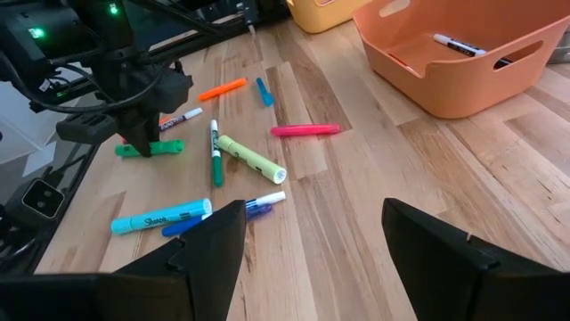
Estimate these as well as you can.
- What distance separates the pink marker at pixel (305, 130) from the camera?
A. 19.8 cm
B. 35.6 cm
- B
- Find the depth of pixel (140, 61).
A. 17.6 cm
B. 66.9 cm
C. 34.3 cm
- C
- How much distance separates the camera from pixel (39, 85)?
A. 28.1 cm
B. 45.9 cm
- A
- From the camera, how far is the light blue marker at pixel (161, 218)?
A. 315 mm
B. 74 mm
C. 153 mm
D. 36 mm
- A
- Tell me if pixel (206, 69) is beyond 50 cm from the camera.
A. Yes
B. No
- A
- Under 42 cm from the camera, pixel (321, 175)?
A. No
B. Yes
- B
